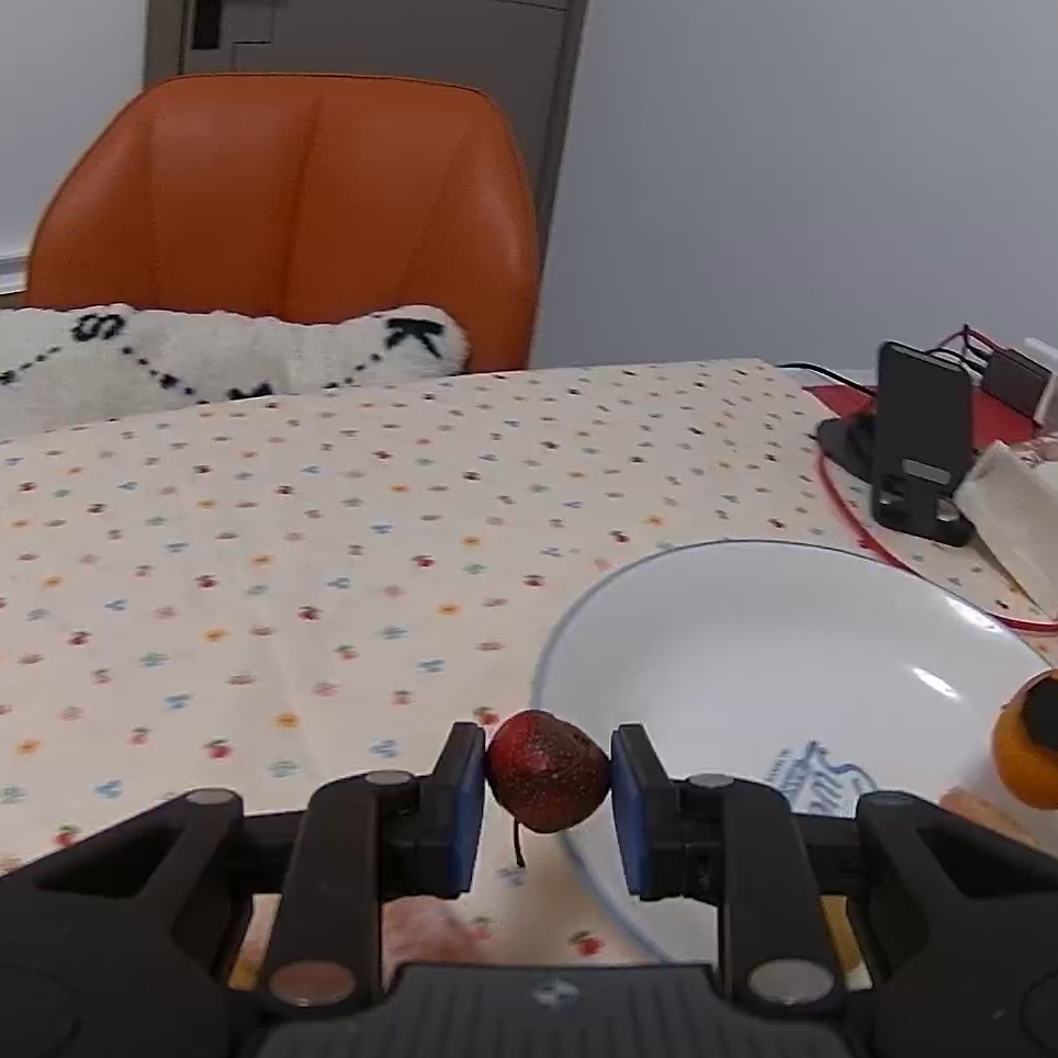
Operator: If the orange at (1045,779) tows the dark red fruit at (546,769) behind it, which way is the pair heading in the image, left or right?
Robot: Right.
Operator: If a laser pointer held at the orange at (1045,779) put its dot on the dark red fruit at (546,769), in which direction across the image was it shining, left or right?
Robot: Left.
